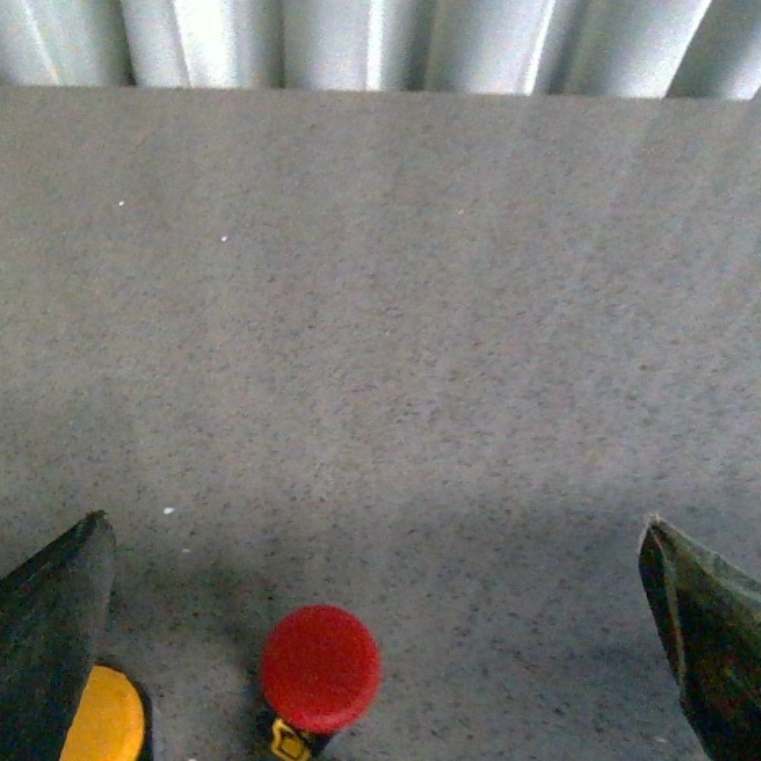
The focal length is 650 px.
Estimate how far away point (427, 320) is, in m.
0.40
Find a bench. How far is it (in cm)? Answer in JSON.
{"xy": [412, 294], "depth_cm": 41.3}
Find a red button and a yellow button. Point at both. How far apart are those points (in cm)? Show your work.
Red button: at (320, 665), depth ≈ 19.8 cm
Yellow button: at (105, 727), depth ≈ 19.1 cm
Difference in the image plane ≈ 6.6 cm
Depth difference = 19.8 - 19.1 = 0.7 cm
Straight-line distance = √(difference in the image plane² + depth difference²) = √(6.6² + 0.7²) = 6.6 cm
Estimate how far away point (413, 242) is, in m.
0.45
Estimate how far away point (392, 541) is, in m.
0.30
